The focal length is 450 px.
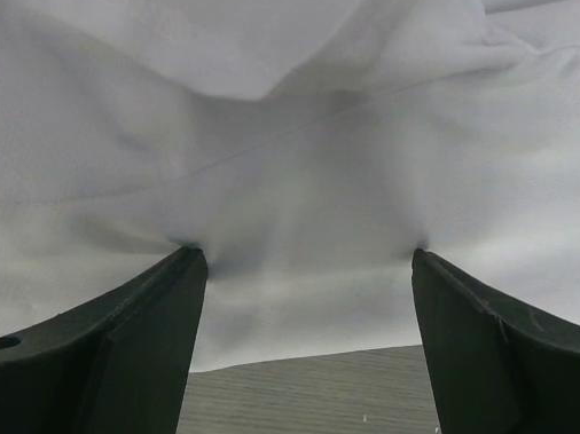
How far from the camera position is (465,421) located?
0.322 ft

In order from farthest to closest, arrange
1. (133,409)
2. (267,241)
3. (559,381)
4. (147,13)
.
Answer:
1. (267,241)
2. (147,13)
3. (133,409)
4. (559,381)

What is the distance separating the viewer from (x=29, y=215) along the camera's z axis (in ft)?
0.46

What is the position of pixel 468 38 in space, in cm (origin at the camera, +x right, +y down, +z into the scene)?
(5.1, -5.2, 12.5)

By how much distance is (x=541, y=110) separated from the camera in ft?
0.45

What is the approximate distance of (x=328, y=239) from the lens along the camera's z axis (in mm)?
152

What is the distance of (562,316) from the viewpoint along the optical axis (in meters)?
0.17

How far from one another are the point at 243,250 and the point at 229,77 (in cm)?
5.6

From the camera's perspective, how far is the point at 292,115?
0.14 meters

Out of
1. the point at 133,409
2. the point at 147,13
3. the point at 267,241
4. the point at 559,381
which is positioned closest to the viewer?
the point at 559,381

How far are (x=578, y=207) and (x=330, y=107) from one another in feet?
0.32

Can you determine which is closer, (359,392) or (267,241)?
(267,241)

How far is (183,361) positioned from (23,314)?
6.5cm

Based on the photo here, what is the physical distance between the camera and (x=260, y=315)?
163 mm

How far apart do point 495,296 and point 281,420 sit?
12.0 centimetres

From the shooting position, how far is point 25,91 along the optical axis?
0.13m

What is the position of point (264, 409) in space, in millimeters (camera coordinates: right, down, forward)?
(-10, 78, 184)

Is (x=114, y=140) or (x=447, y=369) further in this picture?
(x=114, y=140)

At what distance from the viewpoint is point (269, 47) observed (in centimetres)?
12.6

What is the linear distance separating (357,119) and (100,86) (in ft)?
0.25

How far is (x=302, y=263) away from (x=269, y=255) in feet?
0.04

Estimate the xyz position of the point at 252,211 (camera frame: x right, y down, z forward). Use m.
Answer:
(-0.012, -0.002, 0.145)
